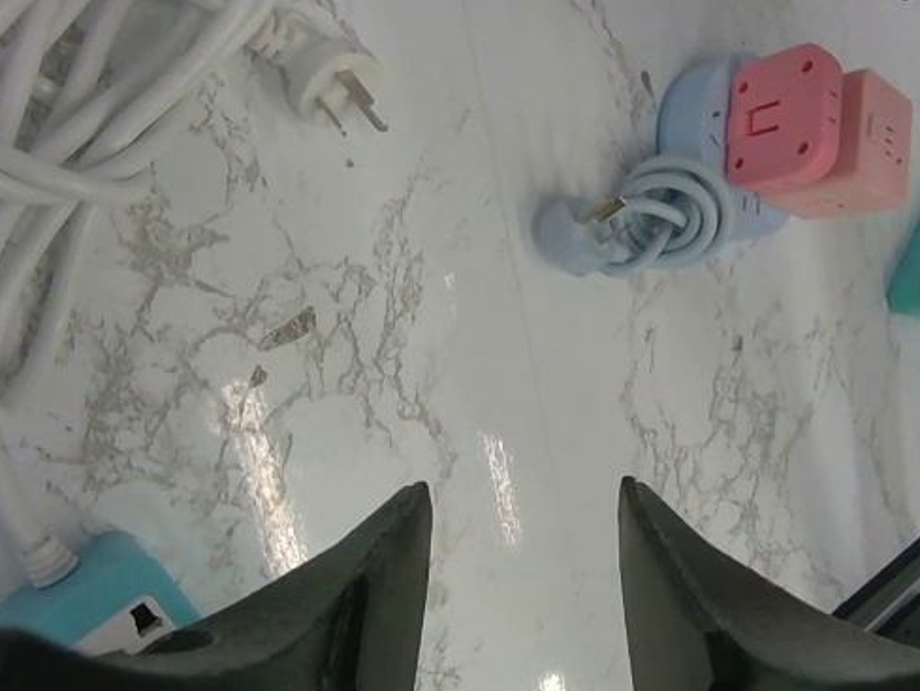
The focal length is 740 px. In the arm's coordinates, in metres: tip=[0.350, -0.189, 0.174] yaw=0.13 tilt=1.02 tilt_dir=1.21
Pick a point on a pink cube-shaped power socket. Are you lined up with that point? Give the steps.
Pink cube-shaped power socket: at (785, 121)
Where the gripper would land if lowered straight down: (263, 447)
Error right in the image ~ 0.233 m
Error up in the image ~ 0.153 m
Image right, in the arm's axes = (cos(yaw), sin(yaw)) = (cos(0.13), sin(0.13)) = (0.992, 0.130)
Image up, in the arm's axes = (-sin(yaw), cos(yaw)) = (-0.130, 0.992)
Move = error right * image right + error up * image up = 0.233 * (0.992, 0.130) + 0.153 * (-0.130, 0.992) = (0.211, 0.182) m
Target = tip + move = (0.350, -0.189) + (0.211, 0.182) = (0.561, -0.007) m
Length of the move = sqrt(0.211**2 + 0.182**2) = 0.279 m
Lined up (within 0.02 m)? 0.279 >= 0.02, so no
